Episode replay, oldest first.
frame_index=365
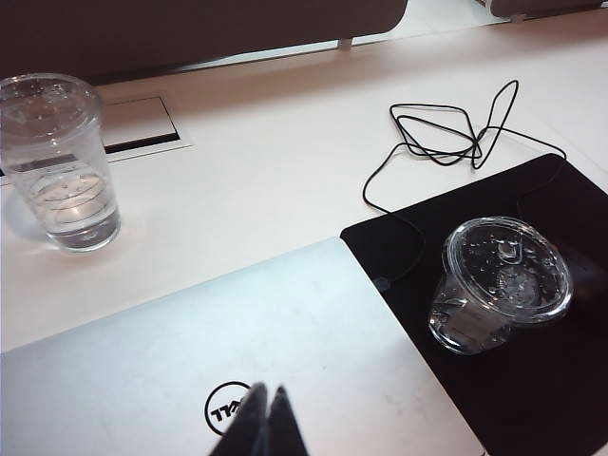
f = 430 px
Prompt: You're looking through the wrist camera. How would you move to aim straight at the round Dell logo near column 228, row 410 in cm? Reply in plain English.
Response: Centering the claw on the round Dell logo near column 228, row 410 means moving it 5.6 cm to the left and 20.1 cm down.

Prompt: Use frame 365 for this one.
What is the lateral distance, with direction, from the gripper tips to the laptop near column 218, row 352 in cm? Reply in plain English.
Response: The left/right gap between the gripper fingers and the laptop near column 218, row 352 measures 7.0 cm to the left.

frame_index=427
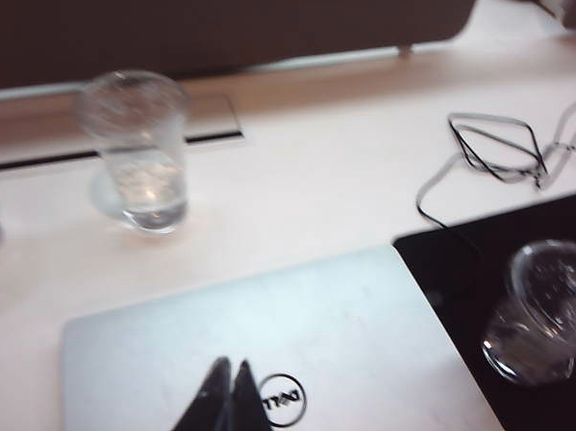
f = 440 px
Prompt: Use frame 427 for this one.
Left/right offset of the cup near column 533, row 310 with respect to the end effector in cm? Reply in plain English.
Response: The lateral offset of the cup near column 533, row 310 from the gripper fingertips is 19.4 cm to the right.

